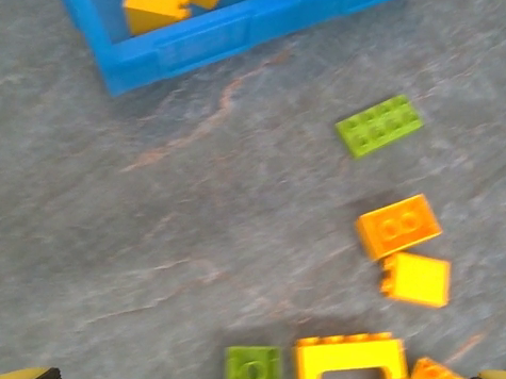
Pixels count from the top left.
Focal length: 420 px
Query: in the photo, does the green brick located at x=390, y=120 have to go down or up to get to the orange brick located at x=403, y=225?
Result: down
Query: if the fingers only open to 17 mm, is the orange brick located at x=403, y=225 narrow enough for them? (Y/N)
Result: N
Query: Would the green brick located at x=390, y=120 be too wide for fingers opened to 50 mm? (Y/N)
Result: N
